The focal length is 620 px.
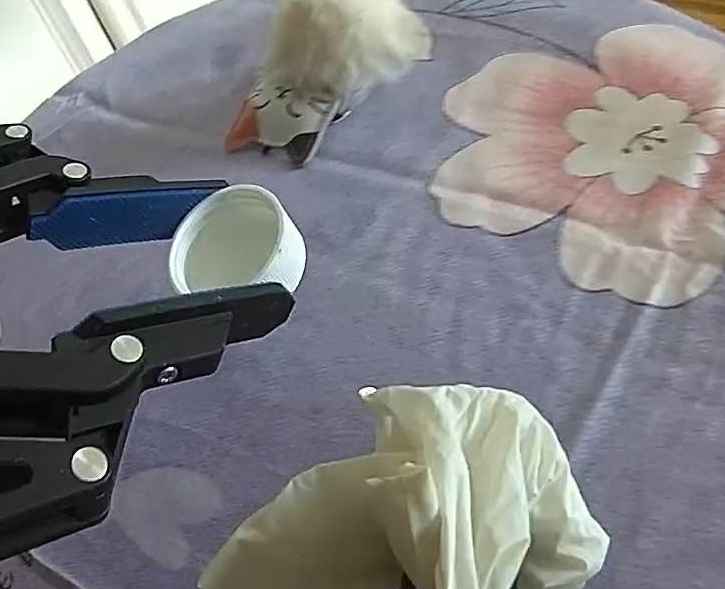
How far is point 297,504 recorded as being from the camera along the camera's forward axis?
0.365 feet

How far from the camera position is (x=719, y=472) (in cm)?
14.5

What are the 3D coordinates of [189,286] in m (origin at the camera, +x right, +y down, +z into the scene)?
(-0.047, -0.003, 0.164)

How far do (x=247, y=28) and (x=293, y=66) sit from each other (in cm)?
11.7

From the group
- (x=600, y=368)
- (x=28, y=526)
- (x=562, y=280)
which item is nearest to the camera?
(x=28, y=526)

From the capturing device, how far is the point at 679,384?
164 mm

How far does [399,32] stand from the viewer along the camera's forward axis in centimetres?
26.6

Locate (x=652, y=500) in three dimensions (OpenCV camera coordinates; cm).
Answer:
(7.9, 5.5, 14.7)

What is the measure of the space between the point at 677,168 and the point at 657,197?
0.060ft

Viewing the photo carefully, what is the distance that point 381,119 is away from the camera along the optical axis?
0.275m

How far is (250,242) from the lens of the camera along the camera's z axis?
0.538 feet

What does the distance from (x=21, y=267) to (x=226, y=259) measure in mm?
196

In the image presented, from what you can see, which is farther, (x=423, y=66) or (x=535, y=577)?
(x=423, y=66)

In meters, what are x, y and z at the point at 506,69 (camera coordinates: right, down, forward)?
(0.064, -0.109, 0.273)

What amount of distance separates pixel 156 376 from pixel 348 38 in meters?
0.183

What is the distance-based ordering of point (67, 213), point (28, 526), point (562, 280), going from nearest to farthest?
point (28, 526)
point (67, 213)
point (562, 280)

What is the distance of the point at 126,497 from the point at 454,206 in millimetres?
160

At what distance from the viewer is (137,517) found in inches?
7.51

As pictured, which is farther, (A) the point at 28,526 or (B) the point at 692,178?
(B) the point at 692,178

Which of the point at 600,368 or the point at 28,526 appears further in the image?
the point at 600,368

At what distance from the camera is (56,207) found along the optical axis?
148mm

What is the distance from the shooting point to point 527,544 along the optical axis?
3.72 inches

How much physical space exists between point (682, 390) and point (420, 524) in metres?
0.111
